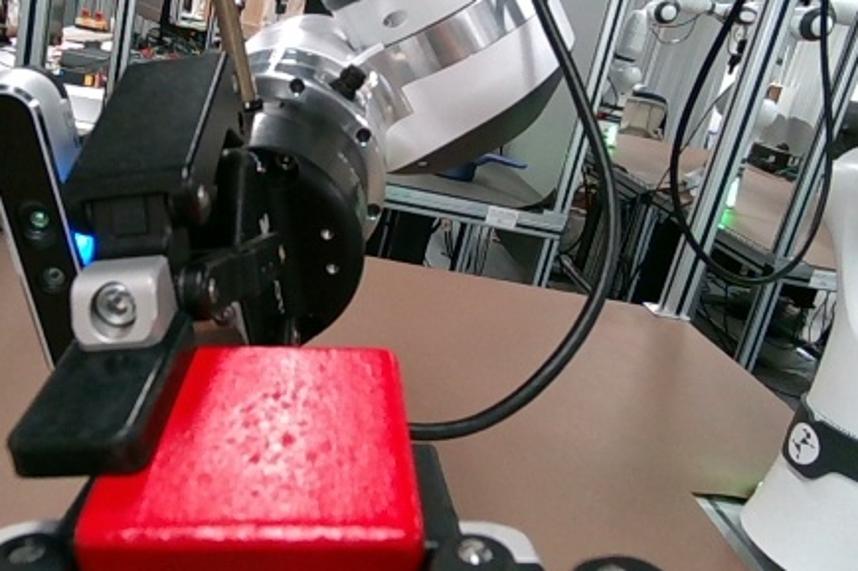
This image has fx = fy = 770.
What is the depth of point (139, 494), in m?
0.109
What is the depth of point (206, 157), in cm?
16.7
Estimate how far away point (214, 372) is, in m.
0.134
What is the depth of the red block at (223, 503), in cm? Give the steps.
Real size: about 4.7 cm
Opposite edges: (87, 503), (418, 503)
Size in pixels = 418 - 87 = 331 px
Depth = focal length * real size / size in pixels = 770 * 4.7 / 331 = 10.9 cm
